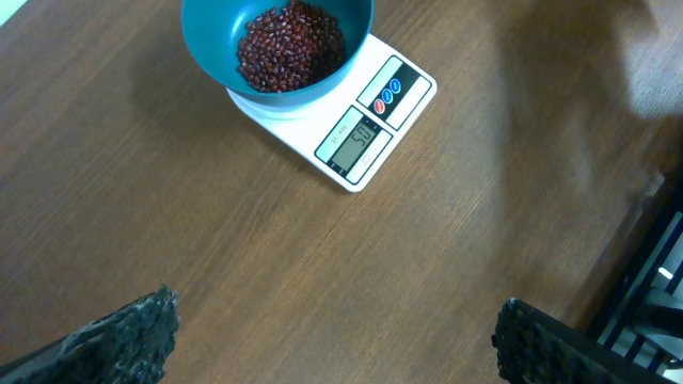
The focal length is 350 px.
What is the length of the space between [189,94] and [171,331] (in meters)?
0.363

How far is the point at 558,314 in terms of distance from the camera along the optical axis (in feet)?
1.114

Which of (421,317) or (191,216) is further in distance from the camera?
(191,216)

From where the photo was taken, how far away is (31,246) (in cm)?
37.0

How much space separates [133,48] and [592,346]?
49.9 cm

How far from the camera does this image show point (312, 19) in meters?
0.361

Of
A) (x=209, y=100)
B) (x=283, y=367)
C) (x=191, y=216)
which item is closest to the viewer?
(x=283, y=367)

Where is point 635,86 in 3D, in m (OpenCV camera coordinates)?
(0.326, -0.117, 0.381)

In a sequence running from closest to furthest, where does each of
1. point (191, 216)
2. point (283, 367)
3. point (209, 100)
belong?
point (283, 367) < point (191, 216) < point (209, 100)

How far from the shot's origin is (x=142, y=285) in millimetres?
359

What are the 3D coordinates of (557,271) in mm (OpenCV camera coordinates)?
(217, 80, 347)

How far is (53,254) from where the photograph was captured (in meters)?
0.368

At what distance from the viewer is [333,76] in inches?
11.23

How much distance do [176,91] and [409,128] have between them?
27.0 cm

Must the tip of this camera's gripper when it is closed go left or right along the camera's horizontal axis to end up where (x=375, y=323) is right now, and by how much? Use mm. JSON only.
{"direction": "right", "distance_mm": 34}

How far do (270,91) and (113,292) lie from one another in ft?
0.871

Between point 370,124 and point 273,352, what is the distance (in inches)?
9.87

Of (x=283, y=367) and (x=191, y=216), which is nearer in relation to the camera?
(x=283, y=367)

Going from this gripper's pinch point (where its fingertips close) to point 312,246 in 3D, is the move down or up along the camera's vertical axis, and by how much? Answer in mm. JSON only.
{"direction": "down", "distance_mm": 23}

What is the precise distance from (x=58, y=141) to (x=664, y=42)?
700 mm

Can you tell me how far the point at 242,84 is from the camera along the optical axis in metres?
0.348

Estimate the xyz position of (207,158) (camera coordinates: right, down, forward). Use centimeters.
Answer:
(-14.9, -3.7, 38.2)

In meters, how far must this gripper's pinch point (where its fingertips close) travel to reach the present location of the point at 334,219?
0.270

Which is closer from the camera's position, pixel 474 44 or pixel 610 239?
pixel 610 239

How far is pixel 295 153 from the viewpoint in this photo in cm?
37.9

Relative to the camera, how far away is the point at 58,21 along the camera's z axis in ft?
1.388

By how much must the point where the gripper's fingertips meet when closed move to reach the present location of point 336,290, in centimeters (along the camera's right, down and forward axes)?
(-0.5, 6.6, 25.6)
